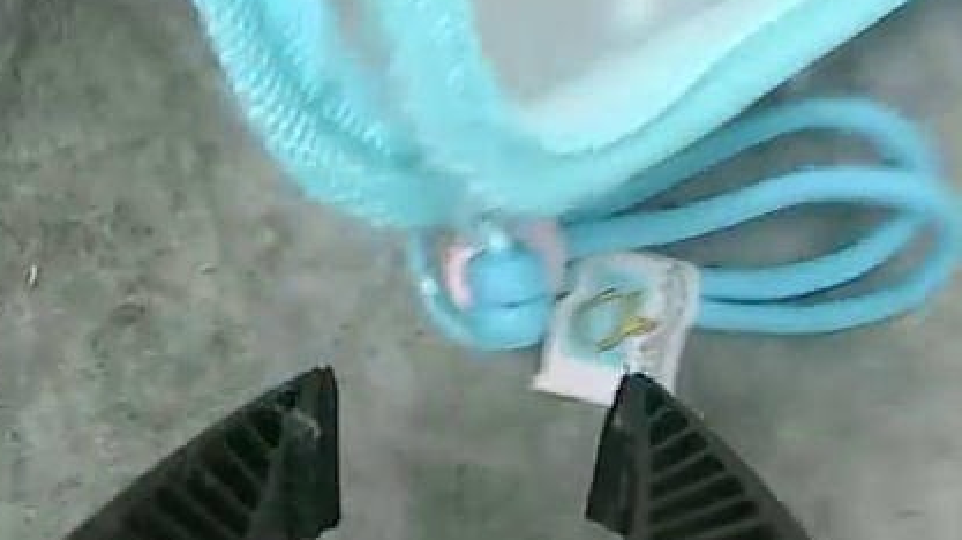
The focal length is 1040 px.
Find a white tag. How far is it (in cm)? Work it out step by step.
Position in the image: (626, 317)
Edge pixels: (600, 404), (639, 255)
Size in pixels = sqrt((639 - 600)^2 + (404 - 255)^2) = 154 px
Real size: about 2.9 cm
Depth = focal length * real size / size in pixels = 1040 * 2.9 / 154 = 19.6 cm
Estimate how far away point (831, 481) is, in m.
0.202
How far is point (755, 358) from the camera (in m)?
0.200
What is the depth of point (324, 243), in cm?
18.1
